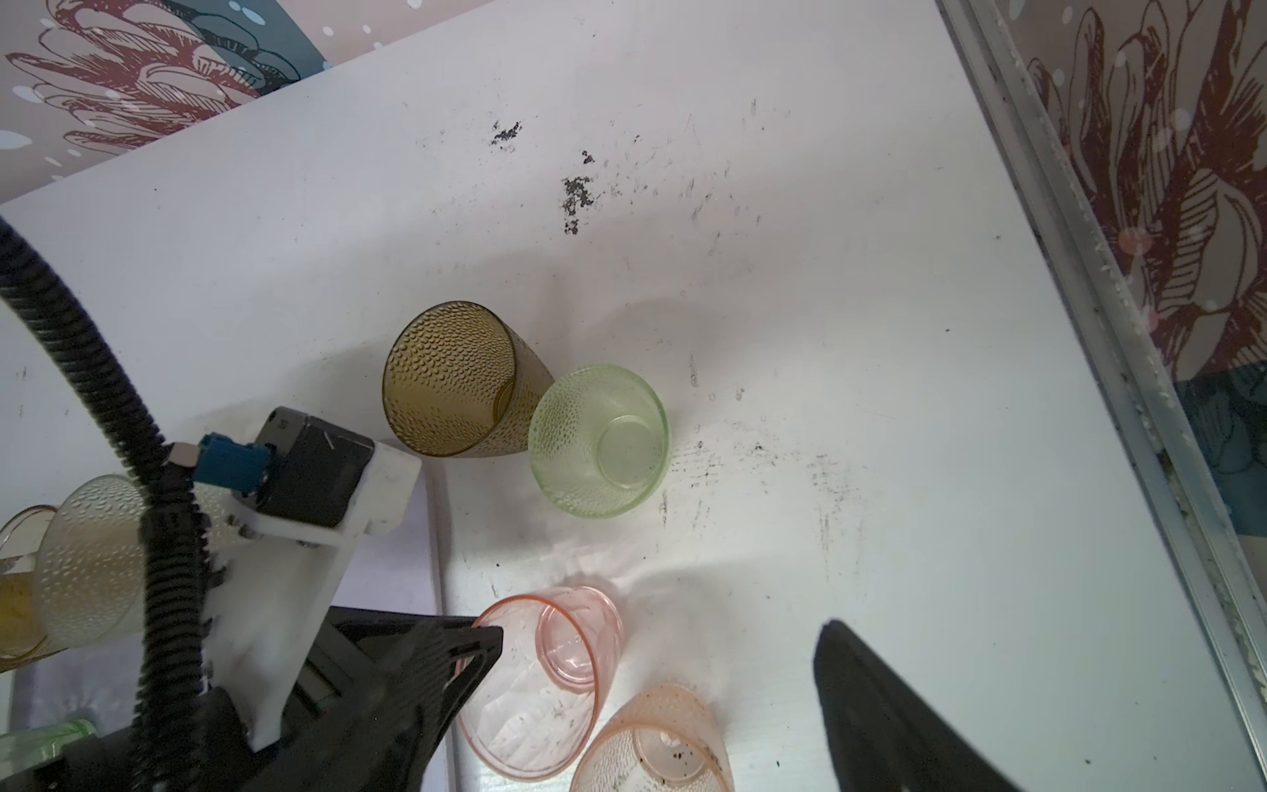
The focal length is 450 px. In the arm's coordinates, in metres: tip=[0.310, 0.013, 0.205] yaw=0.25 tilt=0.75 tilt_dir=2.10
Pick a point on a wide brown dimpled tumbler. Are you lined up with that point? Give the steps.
Wide brown dimpled tumbler: pixel (468, 381)
Where the gripper would land if lowered straight down: (703, 556)
Offset right in the picture ≈ -0.146 m
Offset up in the picture ≈ 0.103 m
Picture right, in the arm's axes = (cos(yaw), sin(yaw)) = (cos(0.25), sin(0.25)) = (0.969, 0.247)
Picture up, in the arm's axes = (-sin(yaw), cos(yaw)) = (-0.247, 0.969)
Move = offset right × picture right + offset up × picture up = -0.146 × (0.969, 0.247) + 0.103 × (-0.247, 0.969) = (-0.167, 0.064) m
Target = tip + move = (0.310, 0.013) + (-0.167, 0.064) = (0.143, 0.077) m
Distance to move = √((-0.167)² + 0.064²) = 0.179 m
Lined up (within 0.02 m)? 0.179 ≥ 0.02, so no
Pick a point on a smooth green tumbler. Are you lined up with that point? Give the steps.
Smooth green tumbler: pixel (604, 466)
Where the gripper would land if lowered straight down: (703, 556)
Offset right in the picture ≈ -0.064 m
Offset up in the picture ≈ 0.053 m
Picture right, in the arm's axes = (cos(yaw), sin(yaw)) = (cos(0.25), sin(0.25)) = (0.969, 0.247)
Picture up, in the arm's axes = (-sin(yaw), cos(yaw)) = (-0.247, 0.969)
Move = offset right × picture right + offset up × picture up = -0.064 × (0.969, 0.247) + 0.053 × (-0.247, 0.969) = (-0.075, 0.036) m
Target = tip + move = (0.310, 0.013) + (-0.075, 0.036) = (0.235, 0.049) m
Distance to move = √((-0.075)² + 0.036²) = 0.083 m
Lined up (within 0.02 m)? 0.083 ≥ 0.02, so no
